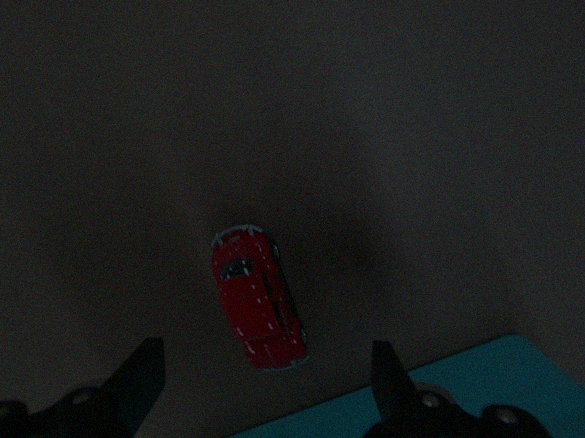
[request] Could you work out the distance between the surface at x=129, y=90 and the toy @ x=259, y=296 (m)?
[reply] 0.170
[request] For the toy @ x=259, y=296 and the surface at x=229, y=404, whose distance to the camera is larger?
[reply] surface at x=229, y=404
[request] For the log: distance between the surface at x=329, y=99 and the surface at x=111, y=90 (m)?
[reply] 0.154
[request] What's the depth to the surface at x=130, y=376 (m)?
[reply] 0.119
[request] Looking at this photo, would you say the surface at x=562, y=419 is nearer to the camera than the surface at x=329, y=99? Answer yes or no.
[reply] Yes.
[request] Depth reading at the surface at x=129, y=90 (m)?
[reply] 0.248
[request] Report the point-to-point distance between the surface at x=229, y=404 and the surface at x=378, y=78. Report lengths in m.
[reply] 0.279
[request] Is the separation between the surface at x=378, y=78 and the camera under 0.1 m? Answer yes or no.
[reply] No.
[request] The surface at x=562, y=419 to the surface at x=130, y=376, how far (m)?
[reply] 0.202
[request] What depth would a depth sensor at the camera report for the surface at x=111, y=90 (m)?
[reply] 0.249
